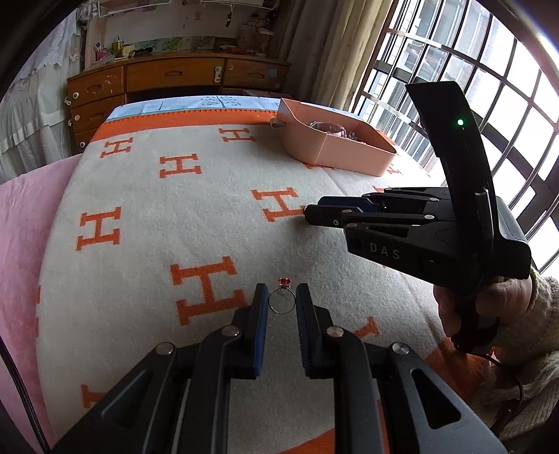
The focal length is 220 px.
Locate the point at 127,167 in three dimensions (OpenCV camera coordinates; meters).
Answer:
(-0.168, -0.077, 0.187)

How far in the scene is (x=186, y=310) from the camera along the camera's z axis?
0.120 m

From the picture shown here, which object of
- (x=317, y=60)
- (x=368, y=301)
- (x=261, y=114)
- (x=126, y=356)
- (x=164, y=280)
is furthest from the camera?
(x=317, y=60)

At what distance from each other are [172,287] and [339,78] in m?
0.850

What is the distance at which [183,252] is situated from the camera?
14.5cm

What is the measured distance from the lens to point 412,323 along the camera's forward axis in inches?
5.88

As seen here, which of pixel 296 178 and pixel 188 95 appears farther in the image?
pixel 188 95

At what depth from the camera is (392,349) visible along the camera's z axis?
63mm

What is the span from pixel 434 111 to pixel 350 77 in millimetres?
770

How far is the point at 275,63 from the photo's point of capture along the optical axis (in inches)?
32.46

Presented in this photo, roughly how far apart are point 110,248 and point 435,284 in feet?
0.702

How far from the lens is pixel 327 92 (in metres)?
0.690

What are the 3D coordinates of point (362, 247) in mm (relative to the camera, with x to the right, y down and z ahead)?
(48, 6, 116)

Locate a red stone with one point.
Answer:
[284,282]

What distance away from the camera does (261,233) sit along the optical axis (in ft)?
0.570

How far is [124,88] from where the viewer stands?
0.625 meters

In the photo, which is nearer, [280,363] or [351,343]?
[351,343]

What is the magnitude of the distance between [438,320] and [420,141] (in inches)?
30.16
